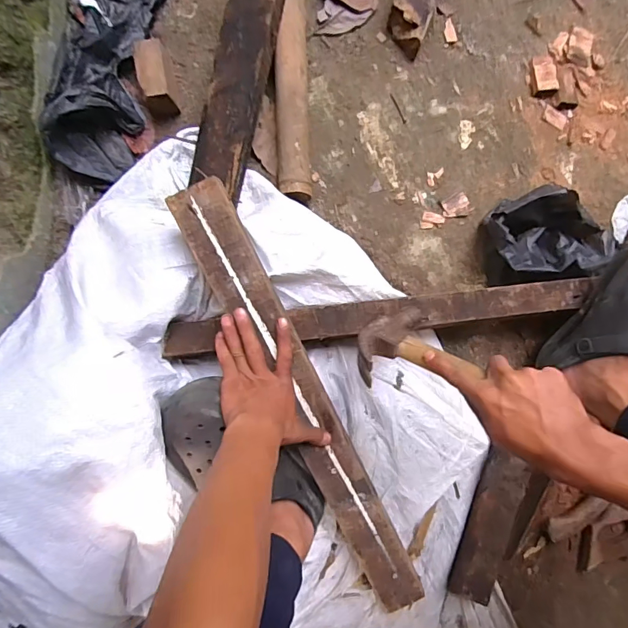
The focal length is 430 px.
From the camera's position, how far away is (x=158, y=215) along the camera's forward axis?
1.968 feet

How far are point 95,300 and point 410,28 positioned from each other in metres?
0.571

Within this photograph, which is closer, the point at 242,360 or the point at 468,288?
the point at 242,360

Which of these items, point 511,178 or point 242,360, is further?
point 511,178

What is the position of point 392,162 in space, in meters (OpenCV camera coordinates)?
(0.124, -0.231, 0.667)

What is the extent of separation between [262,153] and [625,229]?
1.951ft

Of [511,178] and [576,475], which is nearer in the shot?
[576,475]

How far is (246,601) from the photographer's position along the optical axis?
24.4 cm

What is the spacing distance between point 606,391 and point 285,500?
1.392 feet

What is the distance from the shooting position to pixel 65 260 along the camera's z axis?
55.3 cm

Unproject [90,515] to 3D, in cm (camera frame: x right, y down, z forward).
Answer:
(-23.0, 21.2, 46.4)

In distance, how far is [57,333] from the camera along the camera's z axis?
48.2cm

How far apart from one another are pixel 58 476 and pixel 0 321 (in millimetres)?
205

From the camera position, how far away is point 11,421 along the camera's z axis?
1.411ft

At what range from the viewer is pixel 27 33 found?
0.568m

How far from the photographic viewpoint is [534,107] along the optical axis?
67.6 centimetres

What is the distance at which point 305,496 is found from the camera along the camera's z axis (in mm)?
542

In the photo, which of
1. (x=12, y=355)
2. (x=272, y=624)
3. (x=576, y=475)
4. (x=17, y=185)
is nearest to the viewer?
(x=576, y=475)

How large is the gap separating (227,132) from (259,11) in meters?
0.155

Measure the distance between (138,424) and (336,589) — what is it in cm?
38.2

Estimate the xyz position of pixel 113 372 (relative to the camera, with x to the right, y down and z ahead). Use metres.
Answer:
(-0.204, 0.063, 0.467)

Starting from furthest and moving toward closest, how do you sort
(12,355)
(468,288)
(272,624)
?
(468,288) → (12,355) → (272,624)

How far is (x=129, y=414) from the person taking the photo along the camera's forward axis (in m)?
0.461
